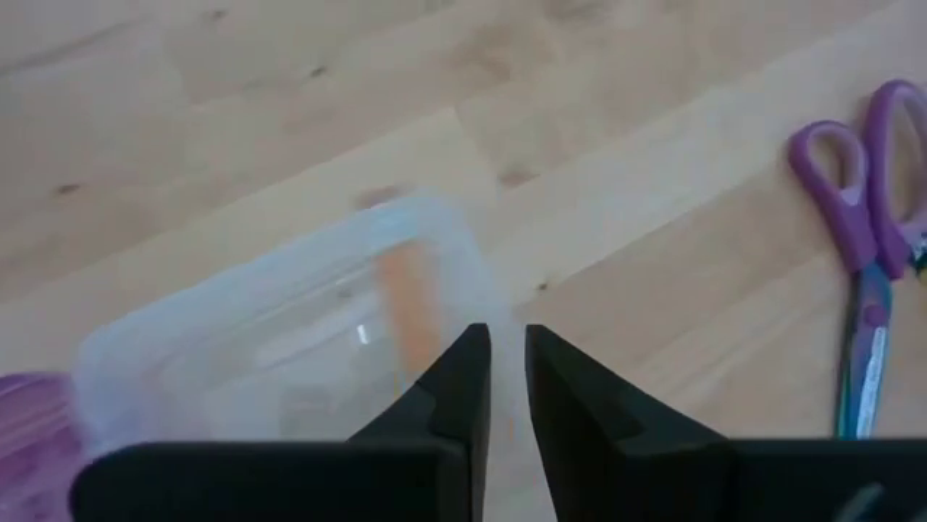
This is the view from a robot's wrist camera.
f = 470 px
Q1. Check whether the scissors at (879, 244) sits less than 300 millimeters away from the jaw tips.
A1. Yes

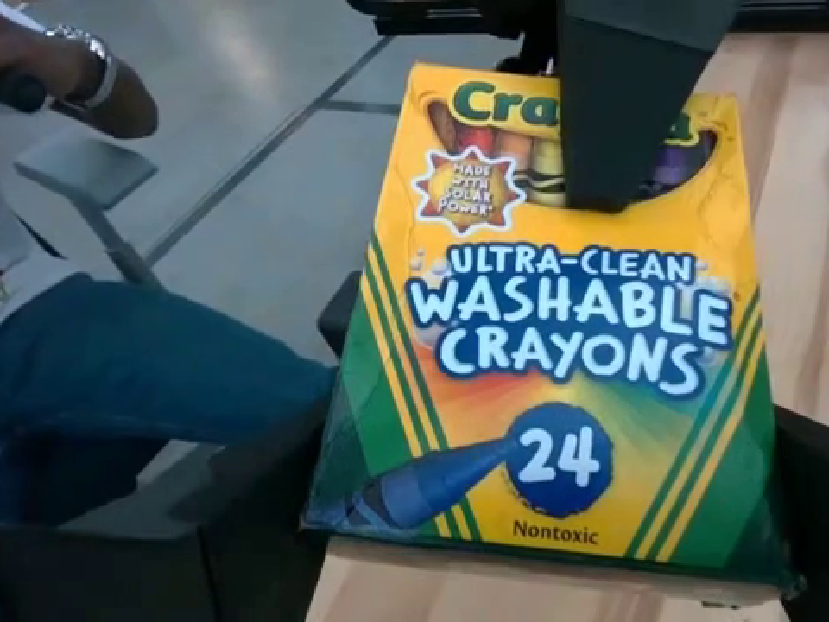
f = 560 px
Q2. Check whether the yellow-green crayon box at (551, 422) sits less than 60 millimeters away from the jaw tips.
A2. Yes

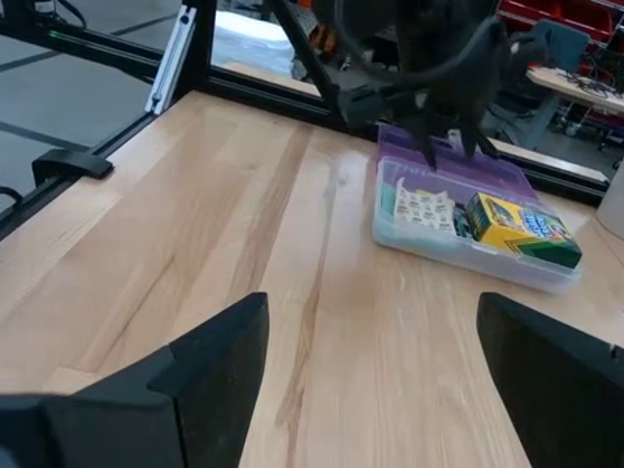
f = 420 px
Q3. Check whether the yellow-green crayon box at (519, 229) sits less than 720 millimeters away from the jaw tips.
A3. Yes

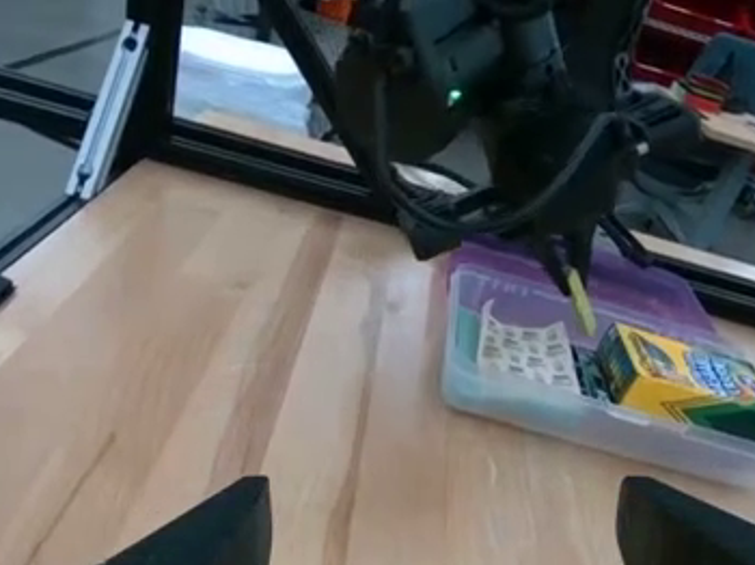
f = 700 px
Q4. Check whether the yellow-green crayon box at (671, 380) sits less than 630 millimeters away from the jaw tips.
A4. Yes

